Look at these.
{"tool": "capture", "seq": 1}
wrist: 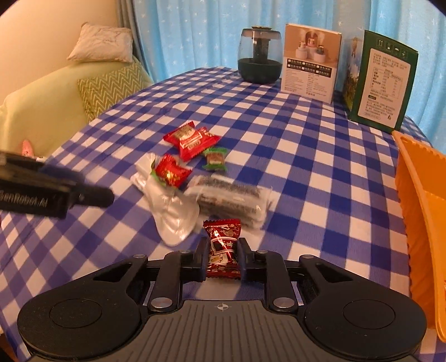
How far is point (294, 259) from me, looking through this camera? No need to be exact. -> 17 cm
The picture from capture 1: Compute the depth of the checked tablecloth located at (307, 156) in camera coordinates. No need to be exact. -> 27 cm
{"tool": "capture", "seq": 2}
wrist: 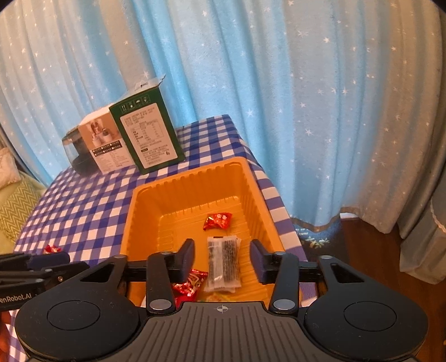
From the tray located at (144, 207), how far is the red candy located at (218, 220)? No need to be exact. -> 14 cm
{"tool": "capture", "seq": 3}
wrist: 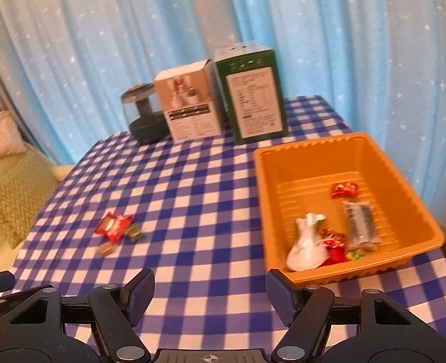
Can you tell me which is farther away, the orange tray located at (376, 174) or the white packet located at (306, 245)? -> the orange tray
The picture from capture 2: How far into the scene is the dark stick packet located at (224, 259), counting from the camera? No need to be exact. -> 27 cm
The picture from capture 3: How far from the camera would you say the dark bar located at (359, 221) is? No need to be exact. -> 34 cm
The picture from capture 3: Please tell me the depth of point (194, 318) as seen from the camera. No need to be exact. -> 31 cm
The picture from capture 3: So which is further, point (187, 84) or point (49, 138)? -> point (49, 138)
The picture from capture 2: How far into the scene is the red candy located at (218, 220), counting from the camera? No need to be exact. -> 33 cm
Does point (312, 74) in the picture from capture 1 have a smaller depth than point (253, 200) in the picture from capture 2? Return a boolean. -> false
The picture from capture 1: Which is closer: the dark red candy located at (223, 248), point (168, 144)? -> the dark red candy located at (223, 248)
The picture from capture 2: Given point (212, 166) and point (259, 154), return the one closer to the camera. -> point (212, 166)
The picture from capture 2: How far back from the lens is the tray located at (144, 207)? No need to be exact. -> 36 cm
